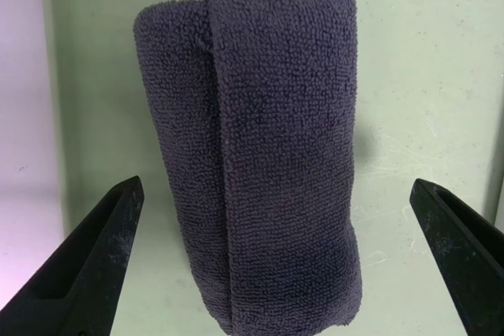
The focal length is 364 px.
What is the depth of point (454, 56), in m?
0.139
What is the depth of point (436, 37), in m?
0.136
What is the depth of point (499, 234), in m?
0.091
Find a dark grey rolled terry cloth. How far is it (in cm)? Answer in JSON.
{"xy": [264, 163], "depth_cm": 10.2}
